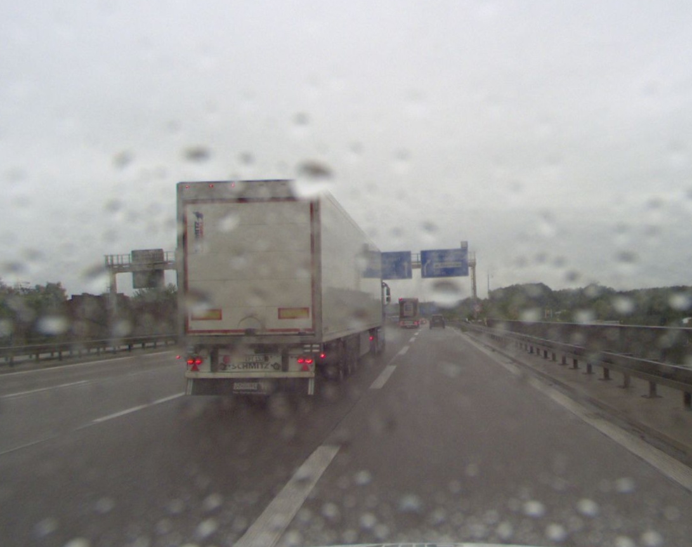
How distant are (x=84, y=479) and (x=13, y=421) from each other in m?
4.83

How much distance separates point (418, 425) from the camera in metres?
8.46

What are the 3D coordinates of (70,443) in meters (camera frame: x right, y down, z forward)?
(-3.61, 2.25, 8.46)

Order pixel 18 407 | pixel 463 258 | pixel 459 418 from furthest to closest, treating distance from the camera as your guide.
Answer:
1. pixel 463 258
2. pixel 18 407
3. pixel 459 418

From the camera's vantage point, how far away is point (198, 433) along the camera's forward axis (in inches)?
320

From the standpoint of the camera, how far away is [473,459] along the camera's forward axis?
6.29 metres

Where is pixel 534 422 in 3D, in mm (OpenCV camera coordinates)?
(2693, 2078, 8354)

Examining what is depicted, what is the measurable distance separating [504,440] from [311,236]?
15.4ft

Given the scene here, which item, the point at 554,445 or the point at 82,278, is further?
the point at 82,278

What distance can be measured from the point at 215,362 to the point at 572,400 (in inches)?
237

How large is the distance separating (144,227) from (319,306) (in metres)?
3.04

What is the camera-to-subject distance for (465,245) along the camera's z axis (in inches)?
3023

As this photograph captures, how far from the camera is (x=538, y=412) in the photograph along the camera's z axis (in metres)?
9.07

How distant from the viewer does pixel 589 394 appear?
10.2m

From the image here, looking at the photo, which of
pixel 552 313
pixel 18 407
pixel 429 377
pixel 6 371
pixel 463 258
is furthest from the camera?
pixel 463 258

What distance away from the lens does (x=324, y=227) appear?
10.1 metres

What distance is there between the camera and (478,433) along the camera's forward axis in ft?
25.1

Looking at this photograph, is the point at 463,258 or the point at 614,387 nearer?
the point at 614,387

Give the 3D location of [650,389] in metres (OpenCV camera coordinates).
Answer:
(4.90, 1.84, 9.30)

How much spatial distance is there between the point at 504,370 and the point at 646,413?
27.8 ft

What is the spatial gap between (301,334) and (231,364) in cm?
124

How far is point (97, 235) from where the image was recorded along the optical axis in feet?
33.5

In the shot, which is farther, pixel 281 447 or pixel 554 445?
pixel 281 447
